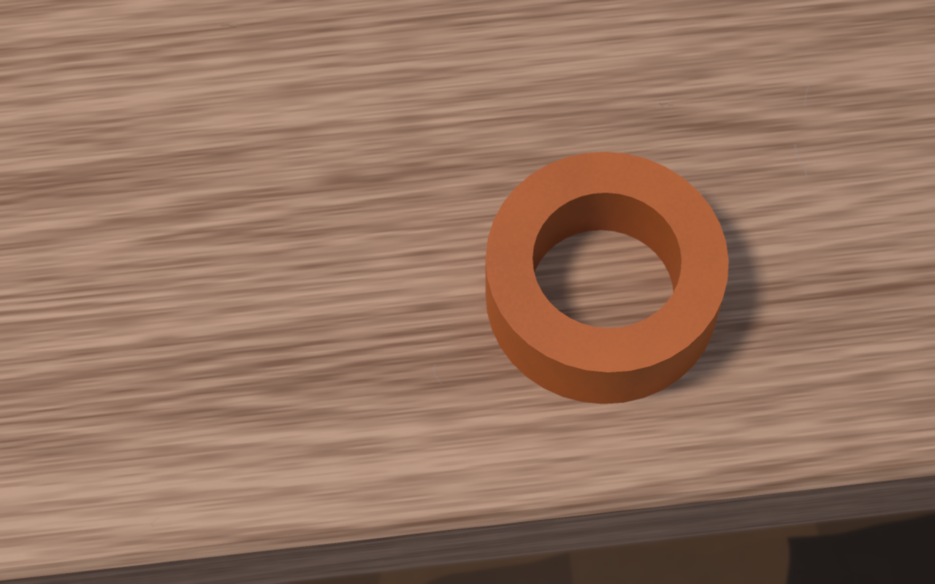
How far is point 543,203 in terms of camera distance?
0.431 metres

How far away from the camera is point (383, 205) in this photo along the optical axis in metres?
0.452

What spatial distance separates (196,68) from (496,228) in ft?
0.292

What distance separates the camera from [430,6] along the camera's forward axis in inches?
18.64

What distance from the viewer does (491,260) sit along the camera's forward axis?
42.5 cm

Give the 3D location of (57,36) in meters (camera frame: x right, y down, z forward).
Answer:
(-0.097, -0.061, 0.471)

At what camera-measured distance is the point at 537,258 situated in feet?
1.449

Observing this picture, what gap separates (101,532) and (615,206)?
0.132 metres

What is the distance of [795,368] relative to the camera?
0.436 meters

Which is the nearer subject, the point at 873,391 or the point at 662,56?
the point at 873,391

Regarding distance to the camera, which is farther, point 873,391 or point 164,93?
point 164,93

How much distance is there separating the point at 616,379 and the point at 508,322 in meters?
0.026

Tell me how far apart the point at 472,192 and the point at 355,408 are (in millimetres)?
59

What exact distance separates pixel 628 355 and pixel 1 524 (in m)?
0.138

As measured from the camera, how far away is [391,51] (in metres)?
0.469

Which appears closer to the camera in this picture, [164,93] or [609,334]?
[609,334]

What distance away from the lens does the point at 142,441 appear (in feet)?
1.409

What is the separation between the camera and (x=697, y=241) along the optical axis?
42.7 centimetres

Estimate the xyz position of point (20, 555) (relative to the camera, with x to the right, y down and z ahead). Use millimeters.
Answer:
(-95, 56, 419)

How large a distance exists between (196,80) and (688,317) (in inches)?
5.19

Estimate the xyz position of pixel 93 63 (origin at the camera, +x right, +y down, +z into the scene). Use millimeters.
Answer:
(-88, -54, 468)
